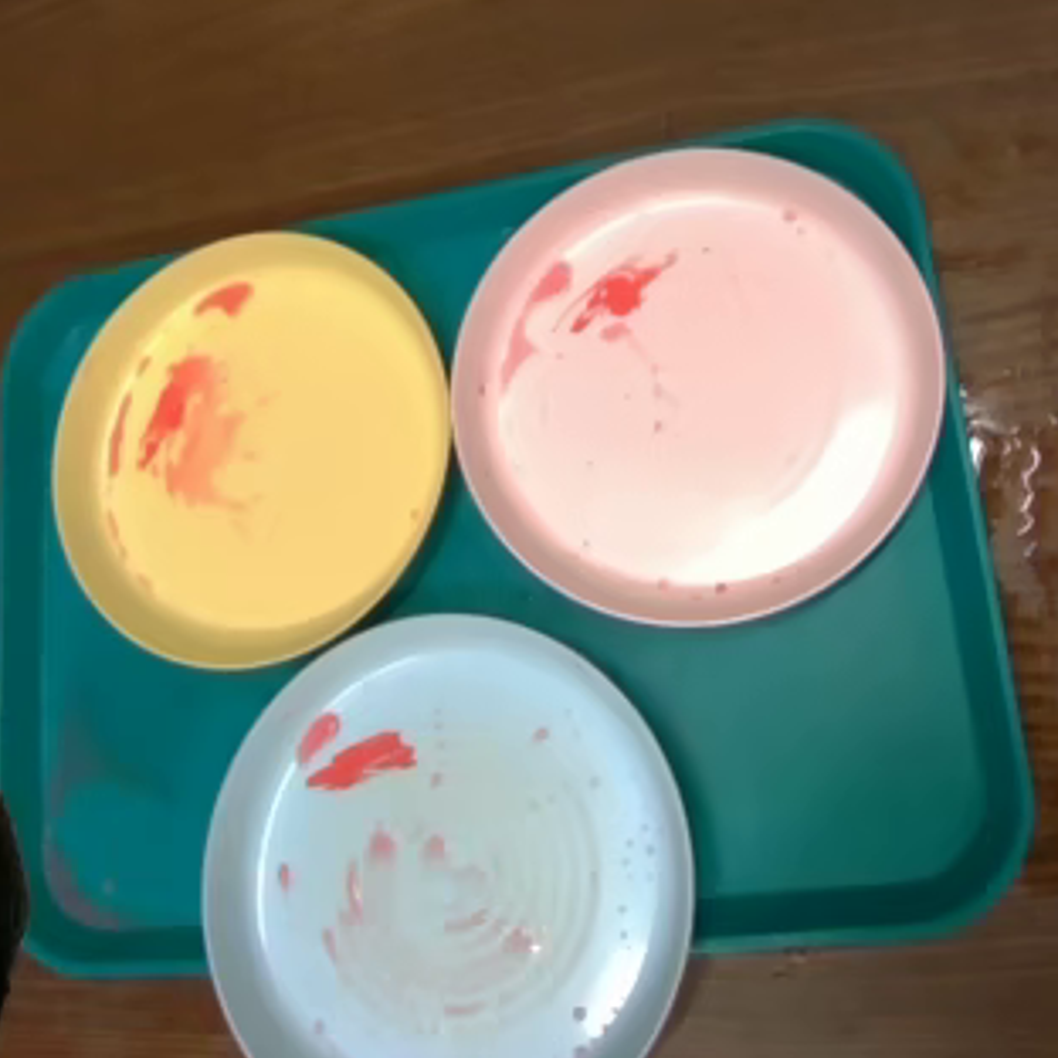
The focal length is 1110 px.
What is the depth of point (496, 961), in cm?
39.6
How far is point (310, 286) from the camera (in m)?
0.483
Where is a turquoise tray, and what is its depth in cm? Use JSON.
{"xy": [835, 717], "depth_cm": 39.6}
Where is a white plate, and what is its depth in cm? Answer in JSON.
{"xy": [452, 869], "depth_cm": 40.9}
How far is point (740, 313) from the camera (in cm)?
43.2
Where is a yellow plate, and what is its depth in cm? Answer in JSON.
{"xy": [256, 405], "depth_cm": 48.1}
